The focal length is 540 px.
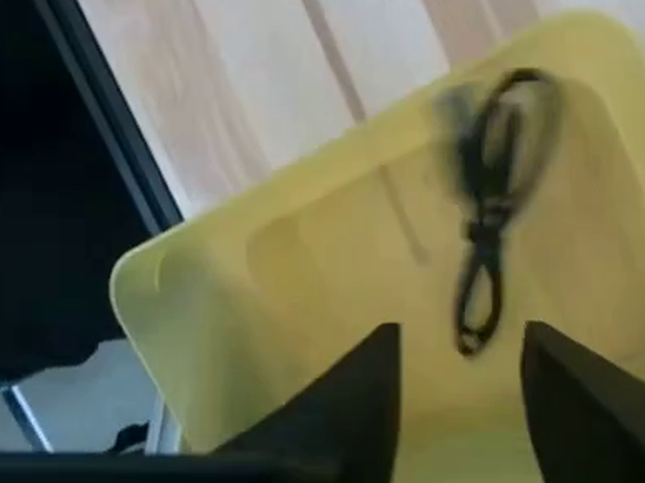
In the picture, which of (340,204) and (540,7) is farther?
(340,204)

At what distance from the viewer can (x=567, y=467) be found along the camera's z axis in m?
0.077

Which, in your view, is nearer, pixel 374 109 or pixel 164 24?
pixel 374 109

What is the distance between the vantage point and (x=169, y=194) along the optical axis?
0.280 meters

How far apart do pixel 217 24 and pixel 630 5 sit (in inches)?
6.43

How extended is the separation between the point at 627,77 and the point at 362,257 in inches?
4.89

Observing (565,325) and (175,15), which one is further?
(175,15)

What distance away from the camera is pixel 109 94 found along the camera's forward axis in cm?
28.0

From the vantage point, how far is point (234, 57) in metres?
0.243

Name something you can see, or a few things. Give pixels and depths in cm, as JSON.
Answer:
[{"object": "yellow bin", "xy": [289, 285], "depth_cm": 25.4}]

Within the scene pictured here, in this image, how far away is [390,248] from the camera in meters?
0.230

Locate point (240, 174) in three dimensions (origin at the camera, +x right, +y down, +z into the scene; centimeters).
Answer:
(-3.5, -3.0, 25.6)

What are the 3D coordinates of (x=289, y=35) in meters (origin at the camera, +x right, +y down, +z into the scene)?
(-0.013, -0.084, 0.229)

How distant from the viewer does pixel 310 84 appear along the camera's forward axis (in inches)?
9.05

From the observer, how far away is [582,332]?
200 mm

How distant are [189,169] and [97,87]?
0.205 ft

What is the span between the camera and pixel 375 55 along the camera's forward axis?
21.4 cm

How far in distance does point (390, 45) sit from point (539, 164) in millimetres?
73
